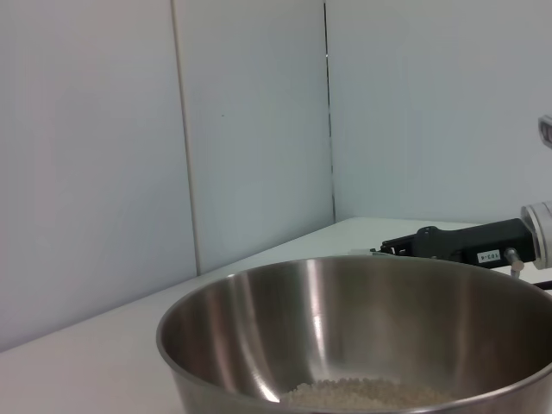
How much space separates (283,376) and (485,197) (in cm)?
57.2

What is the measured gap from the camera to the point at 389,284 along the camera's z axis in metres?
0.390

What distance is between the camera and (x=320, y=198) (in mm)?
929

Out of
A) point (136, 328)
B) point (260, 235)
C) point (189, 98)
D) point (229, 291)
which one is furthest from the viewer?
point (260, 235)

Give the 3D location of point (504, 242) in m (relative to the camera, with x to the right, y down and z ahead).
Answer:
(0.197, 0.028, 0.446)

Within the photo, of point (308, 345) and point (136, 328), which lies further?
point (136, 328)

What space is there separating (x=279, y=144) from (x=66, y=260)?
1.269ft

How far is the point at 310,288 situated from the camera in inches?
15.68

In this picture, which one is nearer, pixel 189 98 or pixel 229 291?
pixel 229 291

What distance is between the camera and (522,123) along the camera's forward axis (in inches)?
30.33

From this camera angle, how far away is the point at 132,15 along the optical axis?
23.14 inches

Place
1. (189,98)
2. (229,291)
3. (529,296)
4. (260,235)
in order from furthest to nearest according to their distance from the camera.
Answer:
(260,235)
(189,98)
(229,291)
(529,296)

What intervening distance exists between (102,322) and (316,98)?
0.524m

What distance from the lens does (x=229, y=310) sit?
36.2 centimetres

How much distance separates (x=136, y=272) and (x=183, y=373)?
1.311 feet

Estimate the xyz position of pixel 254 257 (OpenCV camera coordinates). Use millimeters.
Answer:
(-24, 71, 767)

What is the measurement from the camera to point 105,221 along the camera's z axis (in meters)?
0.580

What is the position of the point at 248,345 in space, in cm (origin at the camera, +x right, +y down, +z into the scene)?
(-1.5, 9.5, 36.7)

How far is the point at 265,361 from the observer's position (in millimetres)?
372

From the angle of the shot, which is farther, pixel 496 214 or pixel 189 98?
pixel 496 214

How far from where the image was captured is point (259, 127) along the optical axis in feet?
2.549

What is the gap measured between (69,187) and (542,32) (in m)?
0.649

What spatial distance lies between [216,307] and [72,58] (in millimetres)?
328
